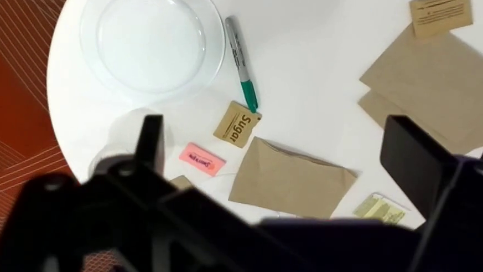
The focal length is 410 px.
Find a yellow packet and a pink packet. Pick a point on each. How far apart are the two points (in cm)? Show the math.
Yellow packet: pixel (380, 209), depth ~ 61.4 cm
Pink packet: pixel (202, 159), depth ~ 60.1 cm
Gap in the image plane ~ 28.0 cm
Depth gap = 61.4 - 60.1 = 1.3 cm
Straight-line distance = sqrt(gap in the image plane**2 + depth gap**2) = sqrt(28.0**2 + 1.3**2) = 28.0 cm
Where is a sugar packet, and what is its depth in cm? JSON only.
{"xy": [236, 125], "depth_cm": 56.9}
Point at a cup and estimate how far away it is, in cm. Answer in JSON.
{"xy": [121, 133], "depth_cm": 57.6}
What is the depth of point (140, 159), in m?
0.123
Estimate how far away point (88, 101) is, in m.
0.565
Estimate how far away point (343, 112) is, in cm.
54.7
